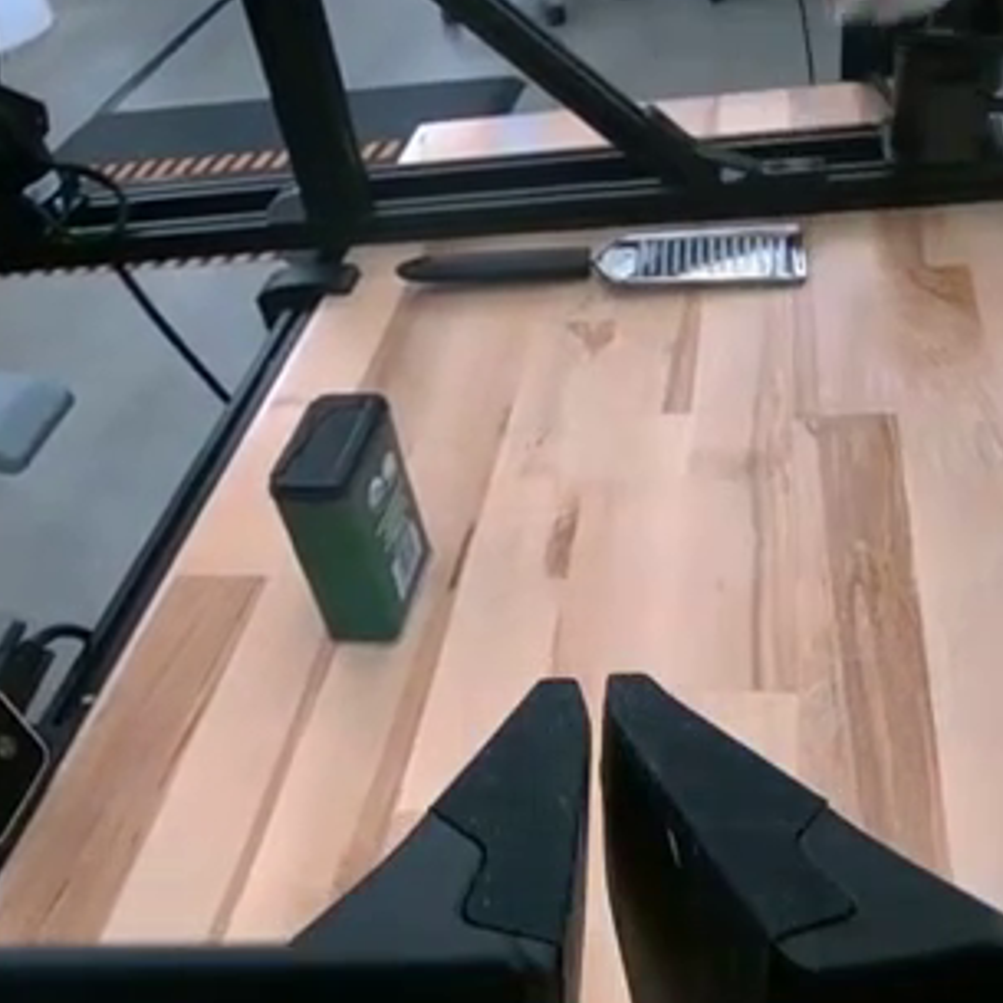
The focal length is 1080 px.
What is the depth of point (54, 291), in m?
2.604
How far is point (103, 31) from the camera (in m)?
4.131
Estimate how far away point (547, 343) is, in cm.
56.6
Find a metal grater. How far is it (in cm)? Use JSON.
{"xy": [718, 254], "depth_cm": 59.7}
